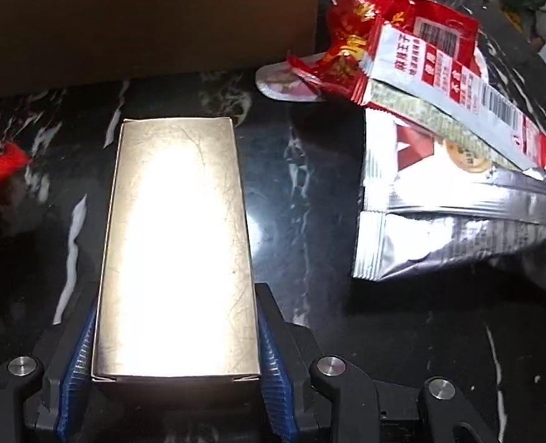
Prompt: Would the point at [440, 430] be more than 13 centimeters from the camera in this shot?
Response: No

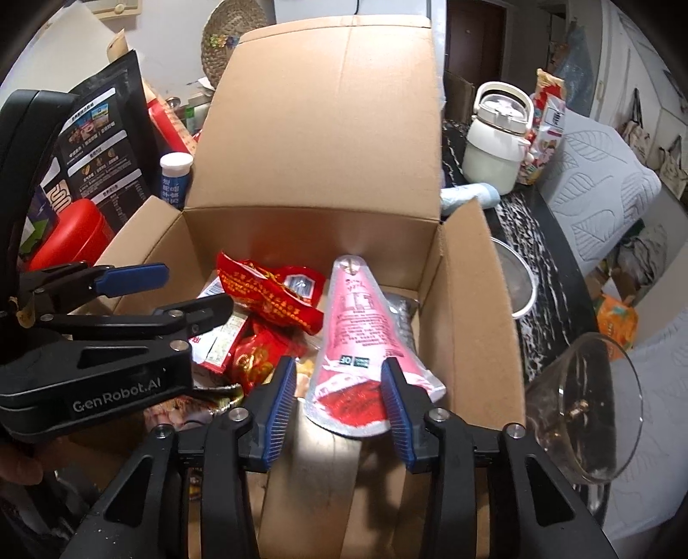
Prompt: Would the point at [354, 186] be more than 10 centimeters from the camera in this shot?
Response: Yes

